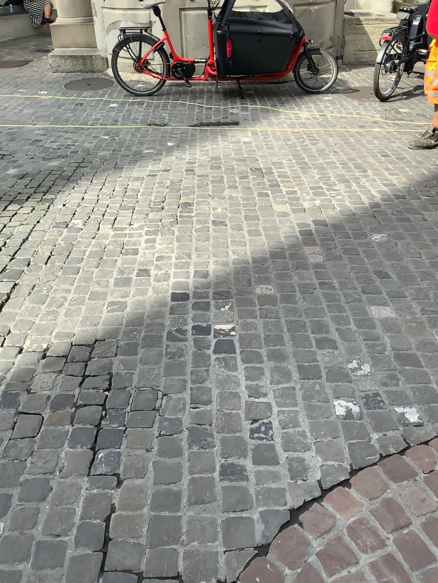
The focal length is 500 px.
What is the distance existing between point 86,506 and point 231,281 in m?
1.39

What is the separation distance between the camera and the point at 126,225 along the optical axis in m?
3.21

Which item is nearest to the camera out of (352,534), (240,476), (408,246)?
(352,534)

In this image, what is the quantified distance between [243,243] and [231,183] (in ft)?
3.14

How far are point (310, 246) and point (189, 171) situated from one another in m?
1.49

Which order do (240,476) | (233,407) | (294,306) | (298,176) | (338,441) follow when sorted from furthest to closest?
1. (298,176)
2. (294,306)
3. (233,407)
4. (338,441)
5. (240,476)

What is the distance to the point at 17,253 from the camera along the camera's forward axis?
2.95m

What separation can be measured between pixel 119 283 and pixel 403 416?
1.55m

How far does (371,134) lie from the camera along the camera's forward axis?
15.6ft

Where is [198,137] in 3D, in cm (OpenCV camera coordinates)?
(-20, -152, 485)

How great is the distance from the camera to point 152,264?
2799mm

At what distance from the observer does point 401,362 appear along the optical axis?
2.10 m

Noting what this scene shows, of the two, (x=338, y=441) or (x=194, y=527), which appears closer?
(x=194, y=527)

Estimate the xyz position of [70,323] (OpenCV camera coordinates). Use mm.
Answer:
(-710, 151, 2374)

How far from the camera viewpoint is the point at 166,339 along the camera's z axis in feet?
7.41

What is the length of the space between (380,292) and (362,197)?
3.97ft

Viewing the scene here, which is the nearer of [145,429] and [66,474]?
[66,474]

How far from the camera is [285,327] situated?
90.8 inches

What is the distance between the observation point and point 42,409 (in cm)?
191

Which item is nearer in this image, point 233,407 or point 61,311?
point 233,407

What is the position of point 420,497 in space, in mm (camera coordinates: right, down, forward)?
(634, 651, 1570)

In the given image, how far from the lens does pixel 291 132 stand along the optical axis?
489 centimetres

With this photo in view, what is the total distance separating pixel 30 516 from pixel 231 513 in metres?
0.62
